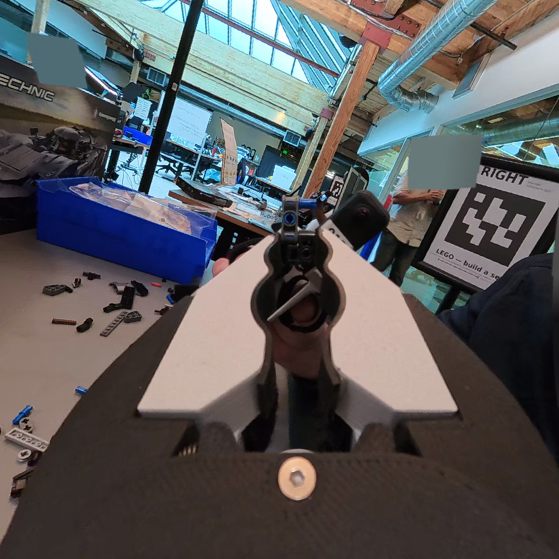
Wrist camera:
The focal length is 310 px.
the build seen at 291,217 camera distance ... 142 mm
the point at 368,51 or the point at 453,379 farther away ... The point at 368,51
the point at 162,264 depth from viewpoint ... 587 mm
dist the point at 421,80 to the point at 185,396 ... 5559 mm
